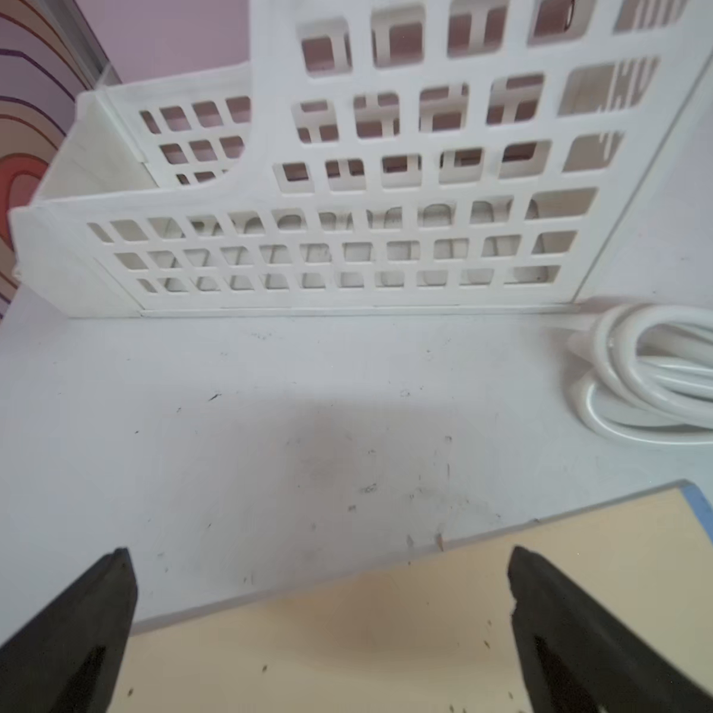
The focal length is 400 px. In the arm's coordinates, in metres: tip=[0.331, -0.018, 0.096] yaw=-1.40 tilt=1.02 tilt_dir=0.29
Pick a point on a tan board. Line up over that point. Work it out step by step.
Tan board: at (423, 617)
Where the gripper would land: (357, 588)
Error right in the image ≈ 0.026 m
Error up in the image ≈ -0.011 m
Image right, in the arm's axes = (cos(yaw), sin(yaw)) = (cos(-1.40), sin(-1.40)) = (0.170, -0.985)
Image up, in the arm's axes = (-sin(yaw), cos(yaw)) = (0.985, 0.170)
Move = error right * image right + error up * image up = 0.026 * (0.170, -0.985) + (-0.011) * (0.985, 0.170) = (-0.006, -0.027) m
Goal = tip + move = (0.331, -0.018) + (-0.006, -0.027) = (0.325, -0.045) m
Length of the move = sqrt((-0.006)^2 + (-0.027)^2) = 0.028 m
Already lined up (within 0.02 m)? 0.028 >= 0.02, so no
